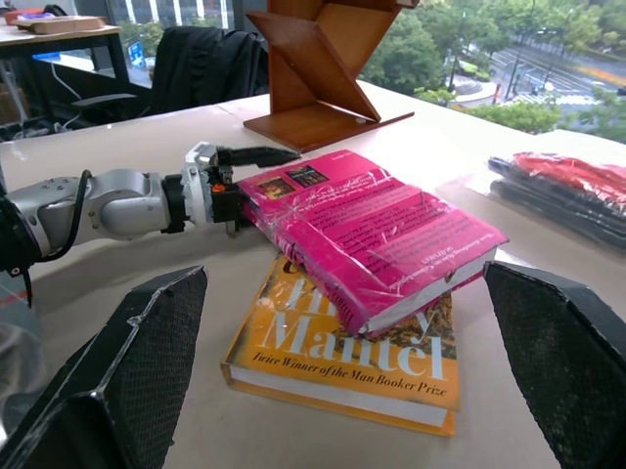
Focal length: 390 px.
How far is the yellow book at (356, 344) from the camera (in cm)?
27.0
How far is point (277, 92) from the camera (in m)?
0.70
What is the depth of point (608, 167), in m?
0.45
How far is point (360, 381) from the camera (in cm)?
24.8
